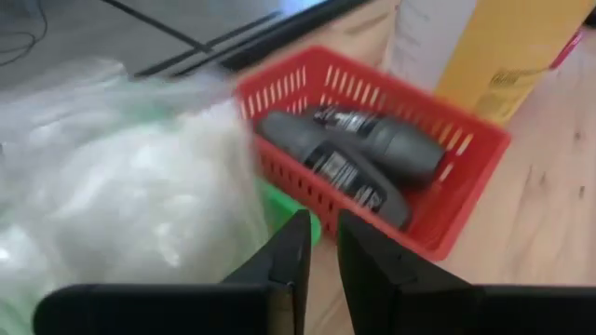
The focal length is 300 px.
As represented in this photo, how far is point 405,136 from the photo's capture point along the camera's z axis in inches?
7.52

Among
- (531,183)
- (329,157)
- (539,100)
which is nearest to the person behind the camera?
(329,157)

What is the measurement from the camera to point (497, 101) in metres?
0.20

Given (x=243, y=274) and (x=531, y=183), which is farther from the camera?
(x=531, y=183)

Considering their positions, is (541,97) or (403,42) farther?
(541,97)

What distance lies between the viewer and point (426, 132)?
211mm

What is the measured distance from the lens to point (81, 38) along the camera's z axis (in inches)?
81.74

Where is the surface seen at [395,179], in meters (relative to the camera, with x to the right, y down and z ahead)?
(0.059, 0.005, 0.189)

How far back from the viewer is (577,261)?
191 millimetres

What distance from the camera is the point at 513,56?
175mm

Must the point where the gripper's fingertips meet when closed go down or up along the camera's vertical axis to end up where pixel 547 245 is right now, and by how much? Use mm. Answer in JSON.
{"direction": "down", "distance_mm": 30}

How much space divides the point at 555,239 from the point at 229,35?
7.866ft

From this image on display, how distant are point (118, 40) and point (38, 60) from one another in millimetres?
485

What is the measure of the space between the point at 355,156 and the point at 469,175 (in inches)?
2.76

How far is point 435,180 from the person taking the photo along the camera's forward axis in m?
0.21

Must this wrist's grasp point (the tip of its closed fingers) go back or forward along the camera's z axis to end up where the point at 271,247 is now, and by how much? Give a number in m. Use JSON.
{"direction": "back", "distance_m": 0.035}

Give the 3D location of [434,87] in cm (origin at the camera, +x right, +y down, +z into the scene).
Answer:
(9.0, -5.5, 20.1)

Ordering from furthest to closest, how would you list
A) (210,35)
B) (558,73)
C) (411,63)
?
(210,35) → (558,73) → (411,63)

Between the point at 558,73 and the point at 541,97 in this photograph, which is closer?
the point at 541,97

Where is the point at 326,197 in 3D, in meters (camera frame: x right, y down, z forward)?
(0.013, 0.013, 0.148)

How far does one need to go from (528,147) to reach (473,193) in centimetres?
16.5

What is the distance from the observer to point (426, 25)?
0.19m

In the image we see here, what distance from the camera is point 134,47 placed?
2047 mm

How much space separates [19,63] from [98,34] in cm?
51.9

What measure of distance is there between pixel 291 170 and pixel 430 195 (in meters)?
0.10

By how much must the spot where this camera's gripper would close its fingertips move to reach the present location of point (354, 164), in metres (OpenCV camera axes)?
(0.022, -0.023, 0.071)

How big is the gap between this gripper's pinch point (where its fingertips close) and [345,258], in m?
0.02
